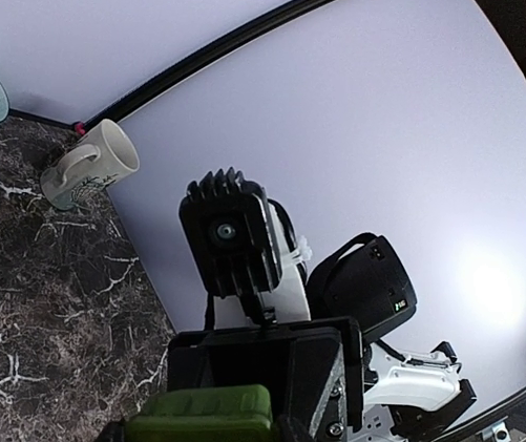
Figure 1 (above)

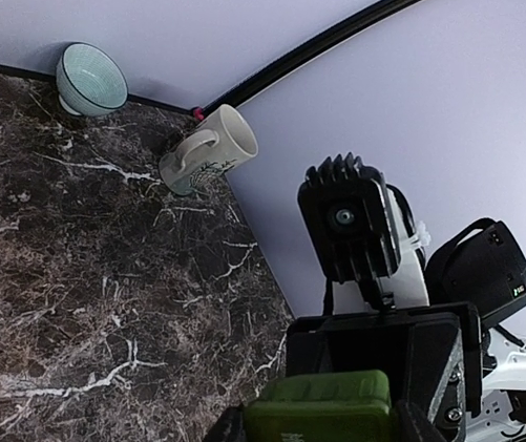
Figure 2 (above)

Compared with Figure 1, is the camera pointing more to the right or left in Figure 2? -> Left
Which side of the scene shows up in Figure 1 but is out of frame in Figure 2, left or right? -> Right
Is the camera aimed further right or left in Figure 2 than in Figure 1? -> Left
